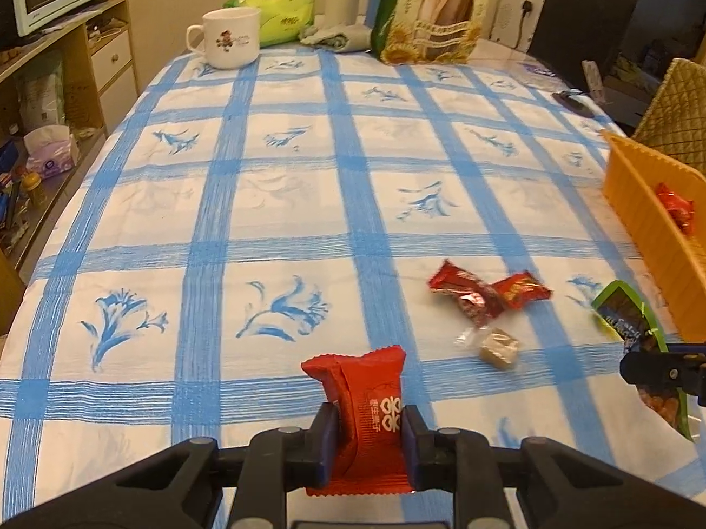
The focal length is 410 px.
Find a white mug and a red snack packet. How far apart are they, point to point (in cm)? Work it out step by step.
White mug: at (229, 44), depth: about 44.1 cm
Red snack packet: at (361, 386), depth: about 15.2 cm
Gap in the image plane: about 44.2 cm
Depth gap = 44.1 - 15.2 = 28.9 cm
Total distance = sqrt(gap in the image plane^2 + depth gap^2) = sqrt(44.2^2 + 28.9^2) = 52.8 cm
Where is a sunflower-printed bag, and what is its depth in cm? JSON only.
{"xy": [430, 14], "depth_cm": 48.8}
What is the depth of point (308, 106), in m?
0.418
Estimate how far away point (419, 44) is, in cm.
53.1
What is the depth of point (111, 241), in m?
0.267
